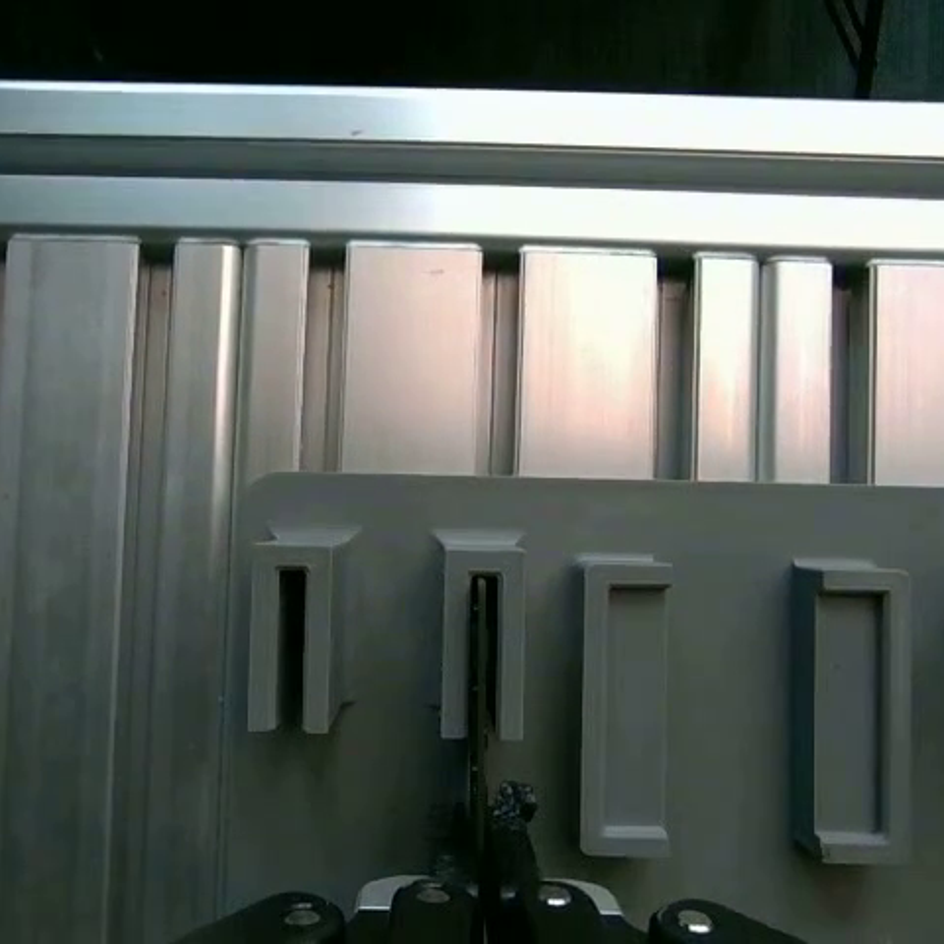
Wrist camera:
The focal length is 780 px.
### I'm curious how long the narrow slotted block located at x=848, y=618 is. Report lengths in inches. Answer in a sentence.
A ruler laid along the narrow slotted block located at x=848, y=618 would read about 2.4 inches.

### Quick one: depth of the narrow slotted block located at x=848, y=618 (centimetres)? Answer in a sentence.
The estimated depth of the narrow slotted block located at x=848, y=618 from the camera is 15.8 centimetres.

